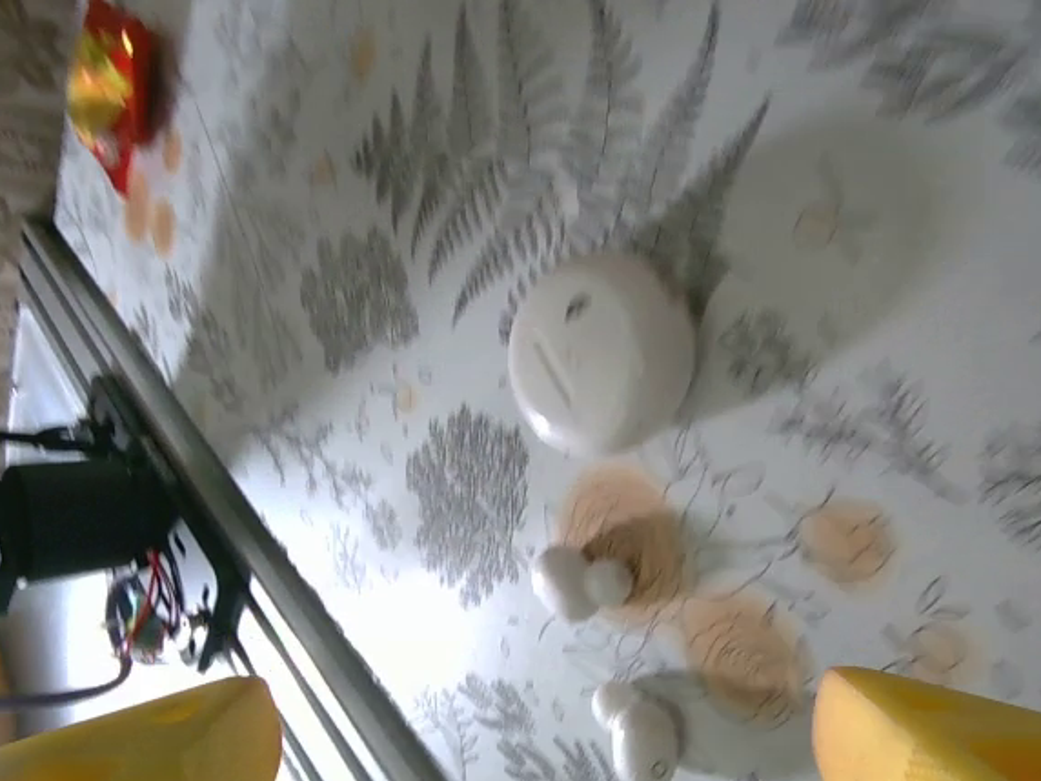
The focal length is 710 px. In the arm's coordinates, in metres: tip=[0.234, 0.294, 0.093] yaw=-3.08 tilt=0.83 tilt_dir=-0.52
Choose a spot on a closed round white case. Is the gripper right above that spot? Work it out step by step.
Closed round white case: at (601, 352)
Where the gripper would land: (799, 589)
Offset right in the image ≈ -0.036 m
Offset up in the image ≈ 0.053 m
Image right, in the arm's axes = (cos(yaw), sin(yaw)) = (cos(-3.08), sin(-3.08)) = (-0.998, -0.062)
Image up, in the arm's axes = (-sin(yaw), cos(yaw)) = (0.062, -0.998)
Move = offset right × image right + offset up × image up = -0.036 × (-0.998, -0.062) + 0.053 × (0.062, -0.998) = (0.039, -0.051) m
Target = tip + move = (0.234, 0.294) + (0.039, -0.051) = (0.273, 0.243) m
Distance to move = √(0.039² + (-0.051)²) = 0.064 m
Lined up (within 0.02 m)? 0.064 ≥ 0.02, so no
